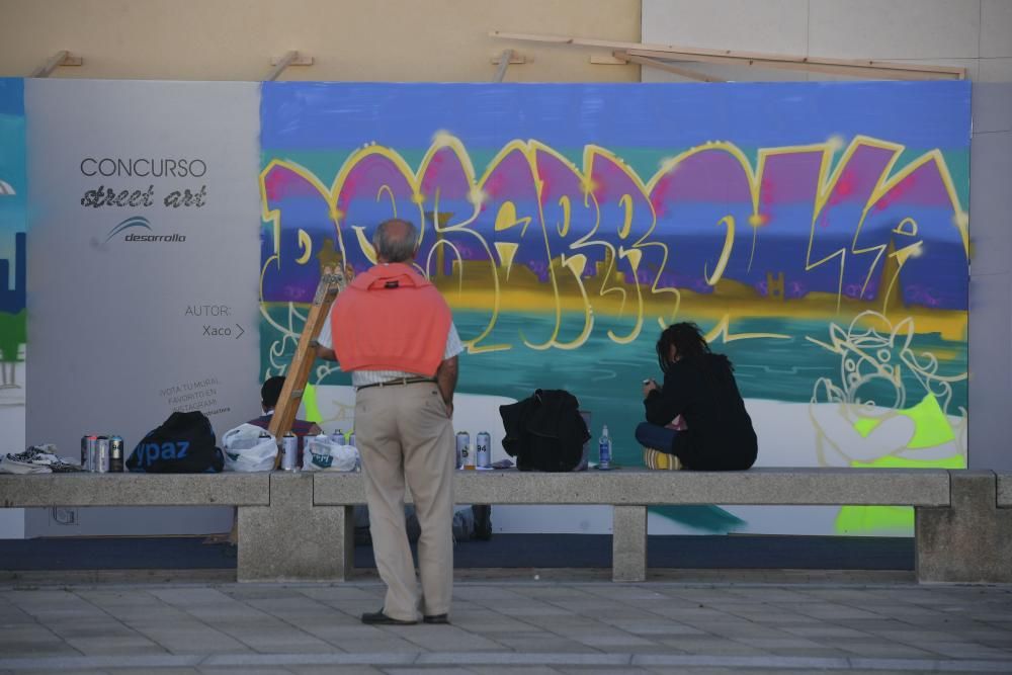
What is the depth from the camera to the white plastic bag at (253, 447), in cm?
1588.3
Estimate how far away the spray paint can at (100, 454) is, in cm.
1586.7
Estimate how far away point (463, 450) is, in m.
16.719
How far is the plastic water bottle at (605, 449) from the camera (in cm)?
1620.3
